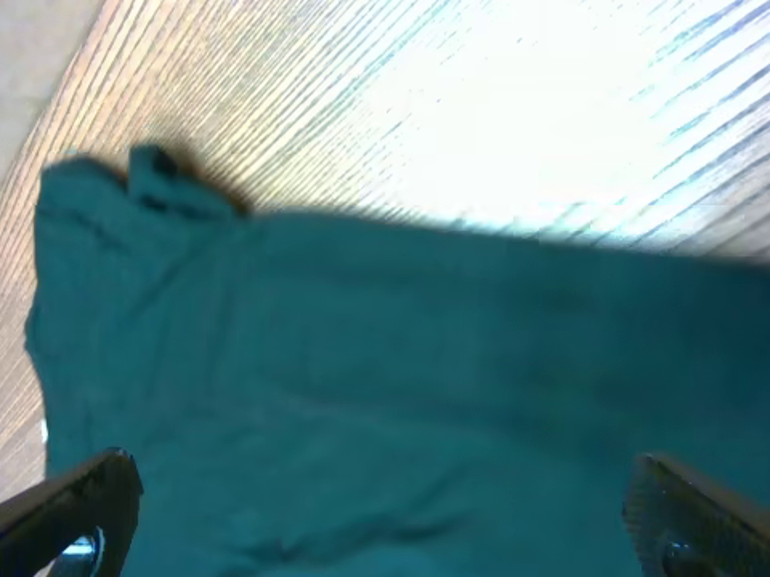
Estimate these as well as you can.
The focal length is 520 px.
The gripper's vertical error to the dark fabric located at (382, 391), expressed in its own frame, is 11.1 cm down.
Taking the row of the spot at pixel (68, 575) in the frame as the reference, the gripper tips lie above it.
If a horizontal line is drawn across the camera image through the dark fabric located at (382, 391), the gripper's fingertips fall below it.
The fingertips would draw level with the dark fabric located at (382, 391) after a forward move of 18.0 cm.
